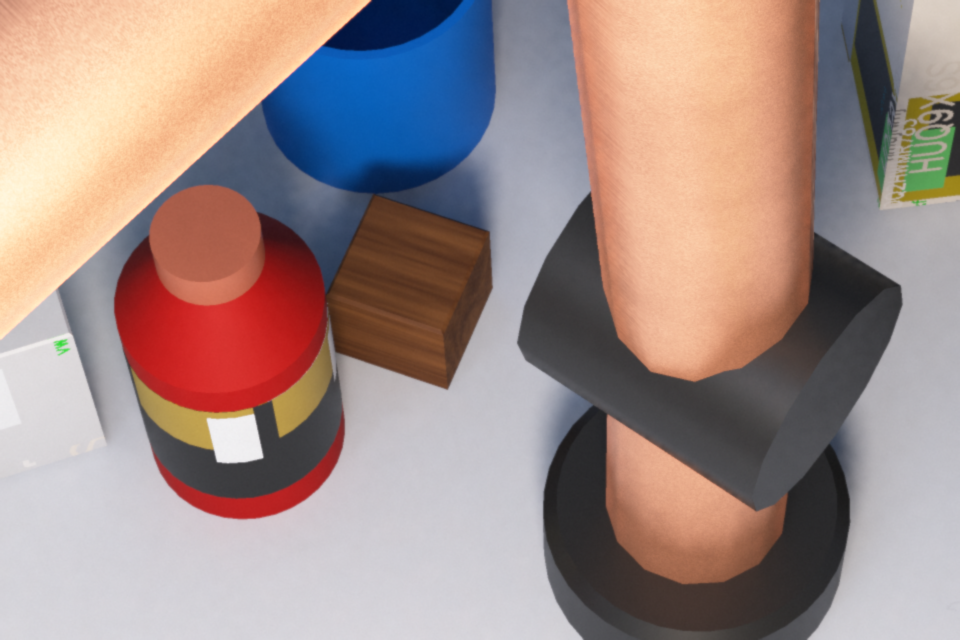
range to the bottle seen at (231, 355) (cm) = 84.7
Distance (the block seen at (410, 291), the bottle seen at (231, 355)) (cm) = 8.7
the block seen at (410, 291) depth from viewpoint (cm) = 91.8
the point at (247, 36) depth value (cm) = 46.6
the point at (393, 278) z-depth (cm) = 92.0
